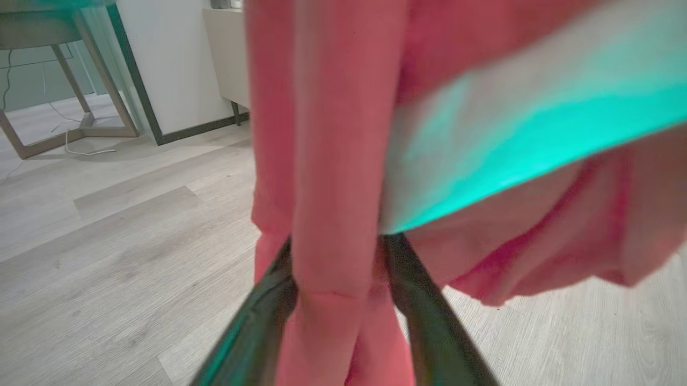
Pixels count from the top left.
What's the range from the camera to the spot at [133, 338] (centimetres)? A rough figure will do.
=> 56 centimeters
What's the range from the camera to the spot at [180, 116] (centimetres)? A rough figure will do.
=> 138 centimeters
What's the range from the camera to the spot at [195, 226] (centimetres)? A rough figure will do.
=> 85 centimeters
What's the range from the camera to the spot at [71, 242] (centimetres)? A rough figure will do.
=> 76 centimeters
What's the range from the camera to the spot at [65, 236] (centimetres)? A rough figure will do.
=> 78 centimeters
